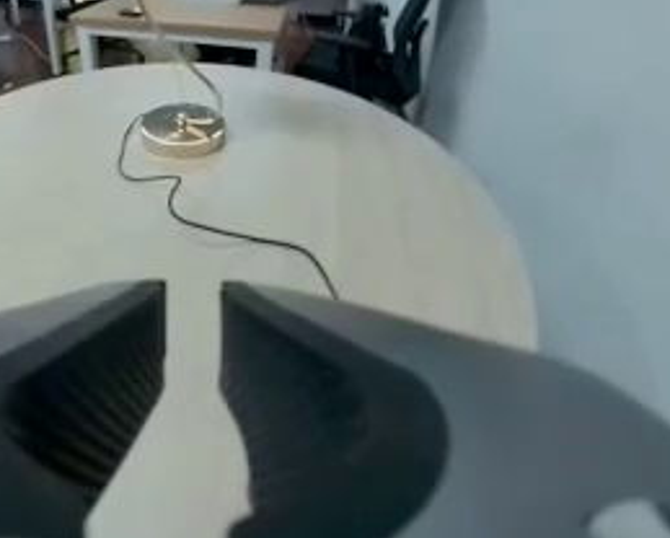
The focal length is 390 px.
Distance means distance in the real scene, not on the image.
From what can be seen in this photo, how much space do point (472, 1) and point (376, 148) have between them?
1.037 metres

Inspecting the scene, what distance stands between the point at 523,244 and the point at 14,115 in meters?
1.208

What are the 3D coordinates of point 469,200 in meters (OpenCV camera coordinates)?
(0.201, -0.091, 0.611)

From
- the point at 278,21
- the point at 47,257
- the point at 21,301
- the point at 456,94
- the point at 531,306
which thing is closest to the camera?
the point at 21,301

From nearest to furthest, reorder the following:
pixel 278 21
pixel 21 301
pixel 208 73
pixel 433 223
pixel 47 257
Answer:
pixel 21 301 < pixel 47 257 < pixel 433 223 < pixel 208 73 < pixel 278 21

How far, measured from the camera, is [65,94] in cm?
61.2

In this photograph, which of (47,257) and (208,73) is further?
(208,73)

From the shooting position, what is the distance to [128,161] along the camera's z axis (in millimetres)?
522

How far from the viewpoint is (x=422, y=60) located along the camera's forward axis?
1826 millimetres

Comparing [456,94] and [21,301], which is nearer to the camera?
[21,301]

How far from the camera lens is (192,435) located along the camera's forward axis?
12.75 inches

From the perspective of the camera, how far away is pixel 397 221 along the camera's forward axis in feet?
1.812

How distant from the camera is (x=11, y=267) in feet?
1.166

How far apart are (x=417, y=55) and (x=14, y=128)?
1535 mm

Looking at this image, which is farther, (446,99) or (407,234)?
(446,99)

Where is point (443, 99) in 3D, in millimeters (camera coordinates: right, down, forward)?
(483, -657, 1592)

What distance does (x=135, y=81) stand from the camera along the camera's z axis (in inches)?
27.32

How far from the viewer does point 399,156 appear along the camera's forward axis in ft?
2.190

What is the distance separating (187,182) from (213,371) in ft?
0.919

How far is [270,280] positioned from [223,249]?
68 mm

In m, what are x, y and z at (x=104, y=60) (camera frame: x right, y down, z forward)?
(-1.623, -1.429, 2.210)

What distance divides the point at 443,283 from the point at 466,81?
3.782ft

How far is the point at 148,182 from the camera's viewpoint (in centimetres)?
50.3
